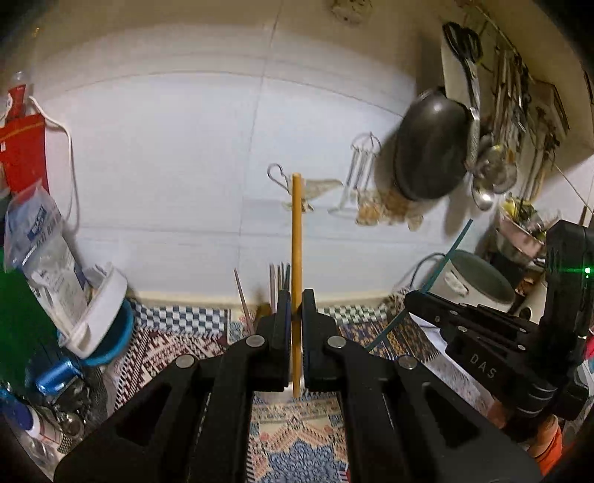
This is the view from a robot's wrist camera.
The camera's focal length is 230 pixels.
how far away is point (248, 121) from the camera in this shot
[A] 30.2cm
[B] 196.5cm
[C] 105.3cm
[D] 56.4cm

A

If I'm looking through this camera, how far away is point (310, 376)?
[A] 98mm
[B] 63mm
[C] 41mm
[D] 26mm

B

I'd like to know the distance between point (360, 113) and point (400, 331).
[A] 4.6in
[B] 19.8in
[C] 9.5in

B

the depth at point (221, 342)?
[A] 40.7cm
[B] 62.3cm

A

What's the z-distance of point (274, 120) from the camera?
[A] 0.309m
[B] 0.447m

A

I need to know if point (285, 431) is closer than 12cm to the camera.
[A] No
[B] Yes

A

